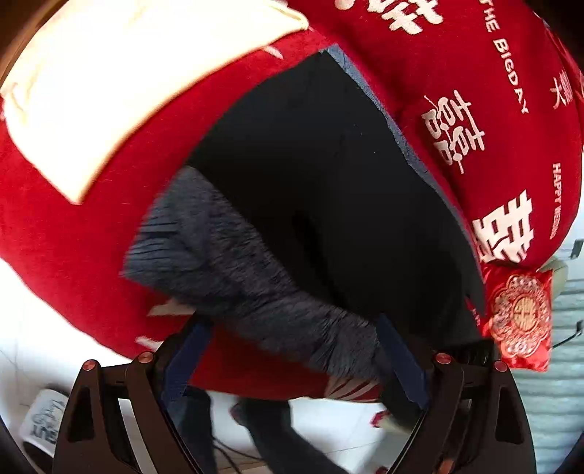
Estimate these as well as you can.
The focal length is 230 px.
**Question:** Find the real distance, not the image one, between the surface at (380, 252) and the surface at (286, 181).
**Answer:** Best guess: 12.2 cm.

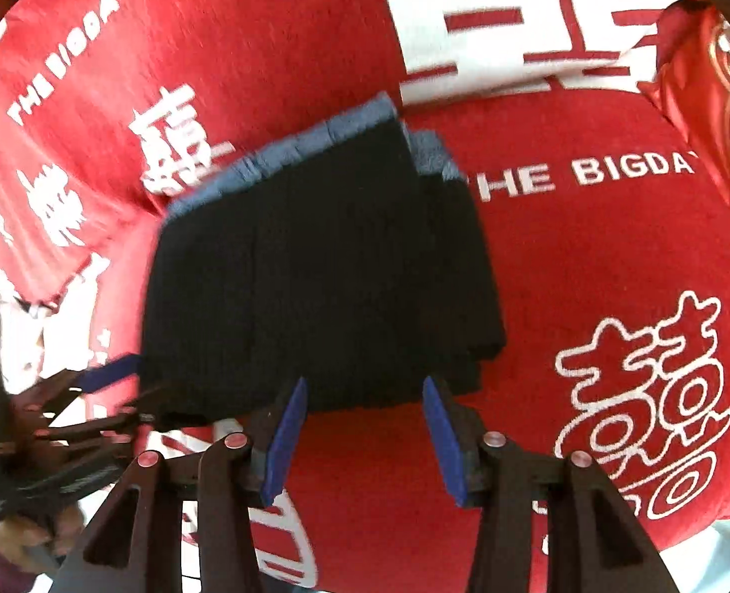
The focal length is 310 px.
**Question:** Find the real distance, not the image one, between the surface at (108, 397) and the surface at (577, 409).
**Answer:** Best guess: 56.9 cm.

